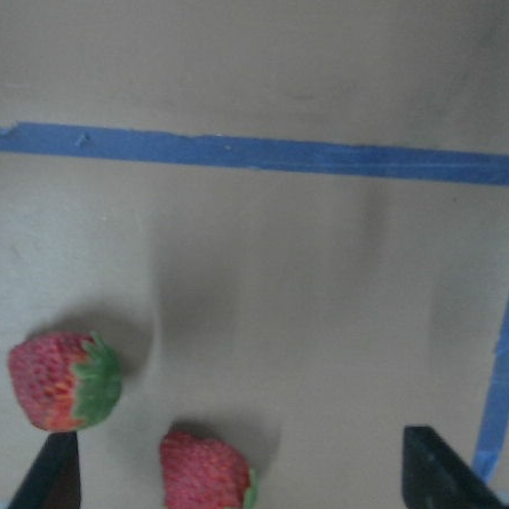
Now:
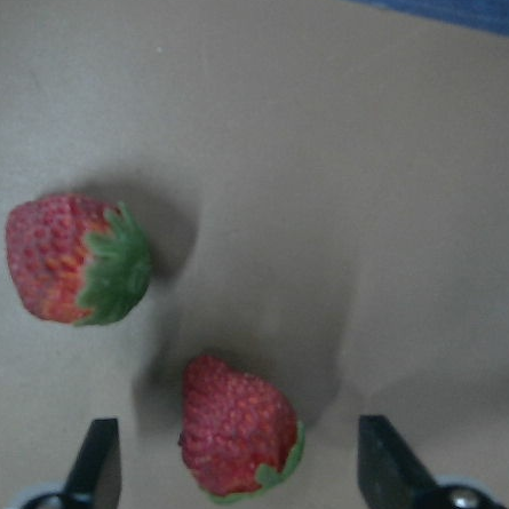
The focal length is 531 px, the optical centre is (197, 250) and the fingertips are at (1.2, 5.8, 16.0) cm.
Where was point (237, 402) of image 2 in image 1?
[202, 464]
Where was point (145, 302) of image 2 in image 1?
[121, 399]
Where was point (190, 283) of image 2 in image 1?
[153, 376]
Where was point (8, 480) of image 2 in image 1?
out of view
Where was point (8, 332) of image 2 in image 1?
[17, 441]
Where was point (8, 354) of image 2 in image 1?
[18, 458]
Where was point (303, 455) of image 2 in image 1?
[258, 495]
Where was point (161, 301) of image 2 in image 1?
[133, 394]
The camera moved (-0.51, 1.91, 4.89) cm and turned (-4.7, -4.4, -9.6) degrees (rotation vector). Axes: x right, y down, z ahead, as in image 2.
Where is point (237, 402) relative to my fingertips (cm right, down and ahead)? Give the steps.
Match in image 1: (202, 464)
Lens distortion: small
Corrected for the turn = (202, 464) rotated by (4.7, 4.4, 9.6) degrees = (211, 417)
Shift in x = 211 − 237 = -26 px
Pixels from centre = 211 − 197 = 14 px
Depth = (focal length × move right − pixels from centre × move ahead) ÷ shift = (531 × (-0.51) − 14 × 4.89) ÷ (-26) = (-270.81 − 68.46) ÷ (-26) = -339.27 ÷ (-26) = 13.0 cm
Right of the camera = (x − centre x) × depth ÷ focal length = (237 − 197) × 13.0 ÷ 531 = 1.0 cm
Down from the camera = (y − centre y) × depth ÷ focal length = (402 − 250) × 13.0 ÷ 531 = 3.7 cm
Offset = (right, down, depth) − fingertips = (1.0, 3.7, 13.0) − (1.2, 5.8, 16.0) = (-0.2, -2.1, -3.0) cm
Would the fingertips close on that exact spot? no
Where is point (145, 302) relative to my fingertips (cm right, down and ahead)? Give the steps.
Match in image 1: (121, 399)
Lens distortion: small
Corrected for the turn = (121, 399) rotated by (4.7, 4.4, 9.6) degrees = (144, 341)
Shift in y = 341 − 302 = 39 px
Pixels from centre = 341 − 250 = 91 px
Depth = (focal length × move down − pixels from centre × move ahead) ÷ shift = (531 × 1.91 − 91 × 4.89) ÷ 39 = (1014.21 − 444.99) ÷ 39 = 569.22 ÷ 39 = 14.6 cm
Right of the camera = (x − centre x) × depth ÷ focal length = (145 − 197) × 14.6 ÷ 531 = -1.4 cm
Down from the camera = (y − centre y) × depth ÷ focal length = (302 − 250) × 14.6 ÷ 531 = 1.4 cm
Offset = (right, down, depth) − fingertips = (-1.4, 1.4, 14.6) − (1.2, 5.8, 16.0) = (-2.6, -4.4, -1.4) cm
Would the fingertips close on that exact spot? no
